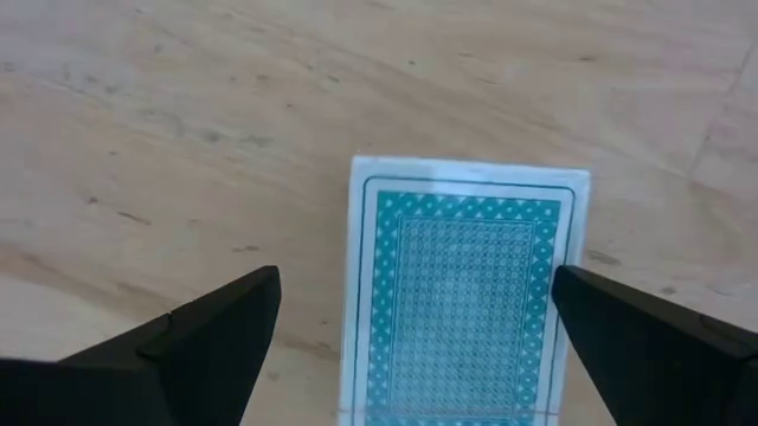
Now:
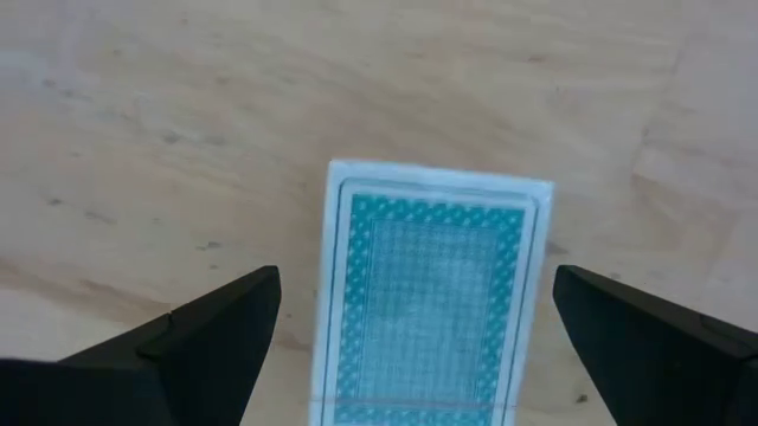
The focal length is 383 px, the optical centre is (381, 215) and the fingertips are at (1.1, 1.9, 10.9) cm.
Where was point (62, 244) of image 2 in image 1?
[97, 244]
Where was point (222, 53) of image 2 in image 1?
[265, 51]
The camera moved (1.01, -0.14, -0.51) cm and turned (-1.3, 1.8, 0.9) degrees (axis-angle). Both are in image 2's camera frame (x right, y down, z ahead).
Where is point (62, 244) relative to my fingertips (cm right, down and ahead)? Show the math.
In image 1: (97, 244)
Lens distortion: small, but the shift is too small to rely on once the turn is undone
Depth by eye ≈ 12.5 cm
Right of the camera ≈ -10.6 cm
Down from the camera ≈ 1.0 cm
From the fingertips = (right, down, depth) - fingertips = (-10.6, 1.0, 12.5) - (1.1, 1.9, 10.9) = (-11.7, -0.9, 1.6) cm
Is that point where the fingertips would close? no
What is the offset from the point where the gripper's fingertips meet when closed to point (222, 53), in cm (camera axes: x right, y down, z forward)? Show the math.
In image 1: (265, 51)
Lens distortion: small
Without the rotation = (265, 51) rotated by (1.3, -1.8, -0.9) degrees = (248, 41)
Parallax in x = 248 - 222 = 26 px
Pixels from centre = 248 - 381 = -133 px
Depth = (focal length * move right - pixels from centre * move ahead) / parallax = (383 * 1.01 - (-133) * (-0.51)) / 26 = (386.83 - 67.83) / 26 = 319 / 26 = 12.3 cm
Right of the camera = (x - centre x) * depth / focal length = (222 - 381) * 12.3 / 383 = -5.1 cm
Down from the camera = (y - centre y) * depth / focal length = (53 - 215) * 12.3 / 383 = -5.2 cm
From the fingertips = (right, down, depth) - fingertips = (-5.1, -5.2, 12.3) - (1.1, 1.9, 10.9) = (-6.2, -7.1, 1.4) cm
Is that point where the fingertips would close? no
